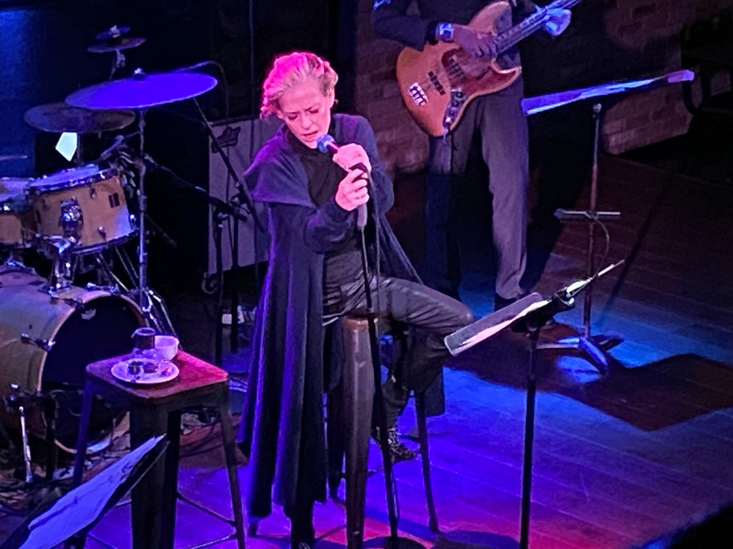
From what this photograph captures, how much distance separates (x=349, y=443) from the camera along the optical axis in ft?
14.4

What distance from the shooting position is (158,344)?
14.1 feet

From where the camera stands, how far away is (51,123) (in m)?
5.53

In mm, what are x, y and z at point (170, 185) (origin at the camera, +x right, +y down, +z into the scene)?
(-987, -447, 7047)

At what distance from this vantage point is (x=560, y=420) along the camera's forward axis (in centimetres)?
580

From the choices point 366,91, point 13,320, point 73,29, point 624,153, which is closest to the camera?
point 13,320

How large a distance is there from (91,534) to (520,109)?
2.95m

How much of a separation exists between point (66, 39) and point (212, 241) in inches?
51.0

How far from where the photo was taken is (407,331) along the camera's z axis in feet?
15.6

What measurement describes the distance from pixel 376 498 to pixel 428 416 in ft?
1.56

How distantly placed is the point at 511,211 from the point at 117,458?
2286 millimetres

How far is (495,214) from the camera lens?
6.64 meters

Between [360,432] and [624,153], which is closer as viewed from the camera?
[360,432]

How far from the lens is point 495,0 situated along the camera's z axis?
21.0ft

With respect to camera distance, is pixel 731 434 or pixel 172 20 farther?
pixel 172 20

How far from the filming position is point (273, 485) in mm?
4598

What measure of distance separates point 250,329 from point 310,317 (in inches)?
87.6

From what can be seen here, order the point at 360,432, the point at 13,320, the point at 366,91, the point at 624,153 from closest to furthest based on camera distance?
the point at 360,432 < the point at 13,320 < the point at 366,91 < the point at 624,153

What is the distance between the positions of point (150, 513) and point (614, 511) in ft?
6.01

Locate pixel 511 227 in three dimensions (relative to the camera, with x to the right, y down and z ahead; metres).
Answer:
(0.69, -0.22, 6.62)

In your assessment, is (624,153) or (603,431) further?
(624,153)

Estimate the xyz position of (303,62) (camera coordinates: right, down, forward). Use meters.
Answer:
(-0.20, -0.66, 4.36)

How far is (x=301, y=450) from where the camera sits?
453cm
